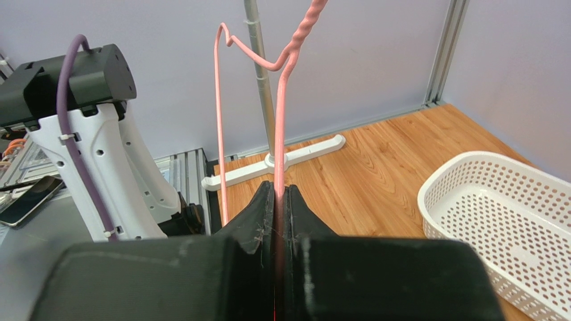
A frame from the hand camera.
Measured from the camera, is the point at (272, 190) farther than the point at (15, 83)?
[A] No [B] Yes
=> A
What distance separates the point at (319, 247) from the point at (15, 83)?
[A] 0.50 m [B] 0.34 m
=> B
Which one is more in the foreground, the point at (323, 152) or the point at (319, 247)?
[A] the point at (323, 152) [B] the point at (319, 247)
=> B
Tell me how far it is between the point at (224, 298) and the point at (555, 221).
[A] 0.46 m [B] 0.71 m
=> B
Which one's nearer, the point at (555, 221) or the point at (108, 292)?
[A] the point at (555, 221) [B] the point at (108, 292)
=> B
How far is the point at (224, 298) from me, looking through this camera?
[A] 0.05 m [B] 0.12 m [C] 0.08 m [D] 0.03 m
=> D
